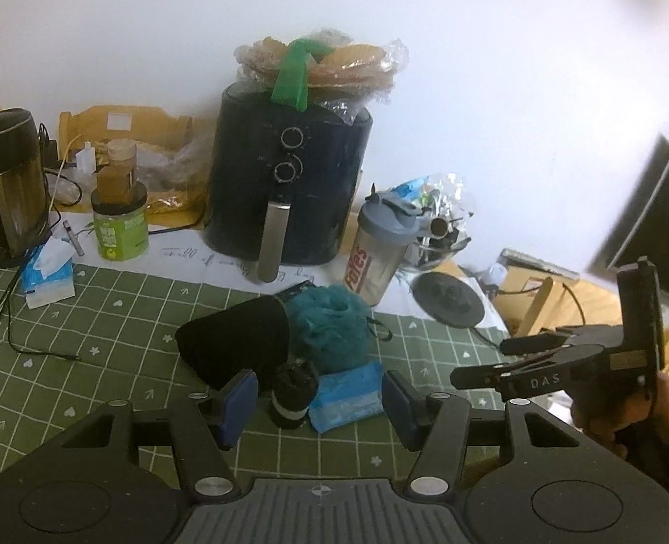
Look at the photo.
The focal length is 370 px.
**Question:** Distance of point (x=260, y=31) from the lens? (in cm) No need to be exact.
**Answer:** Roughly 66 centimeters

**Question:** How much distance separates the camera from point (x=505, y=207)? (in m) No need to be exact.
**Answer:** Roughly 0.93 meters

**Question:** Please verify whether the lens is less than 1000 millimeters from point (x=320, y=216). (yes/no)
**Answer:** Yes

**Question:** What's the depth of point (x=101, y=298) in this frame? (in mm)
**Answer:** Roughly 455 millimeters

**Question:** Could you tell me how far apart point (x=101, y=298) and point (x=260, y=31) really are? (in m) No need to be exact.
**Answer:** Roughly 0.63 meters

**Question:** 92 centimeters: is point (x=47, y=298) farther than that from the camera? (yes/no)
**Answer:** No

